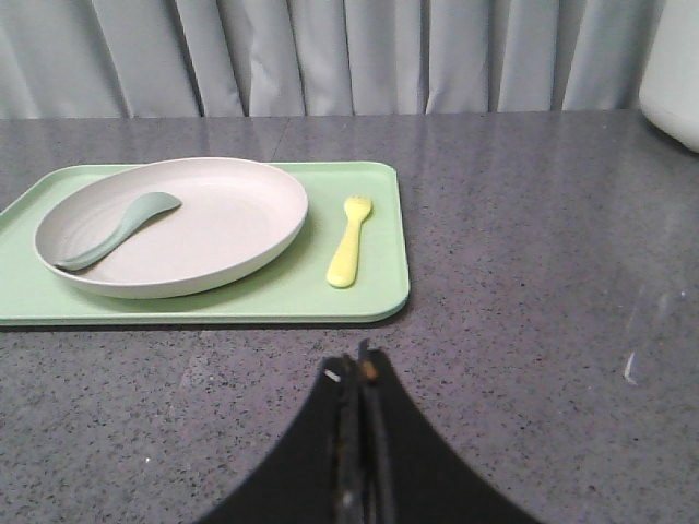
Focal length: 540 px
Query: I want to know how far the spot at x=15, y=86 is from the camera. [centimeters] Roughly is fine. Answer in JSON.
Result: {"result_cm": 78}
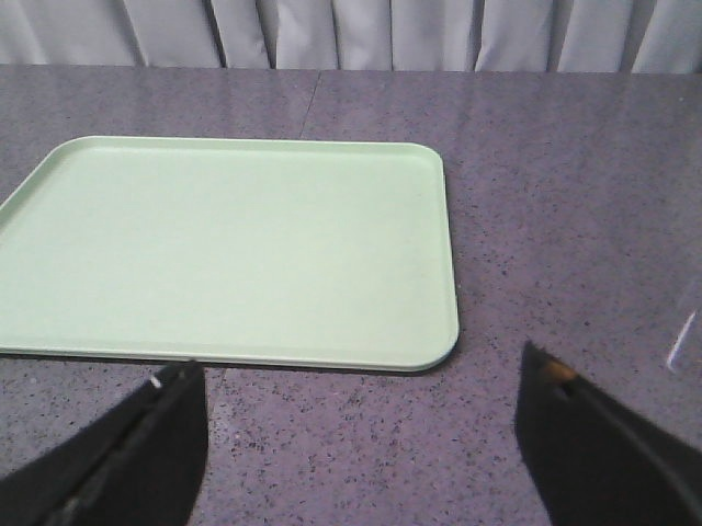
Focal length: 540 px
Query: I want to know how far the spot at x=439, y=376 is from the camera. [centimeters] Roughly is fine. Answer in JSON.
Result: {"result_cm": 34}
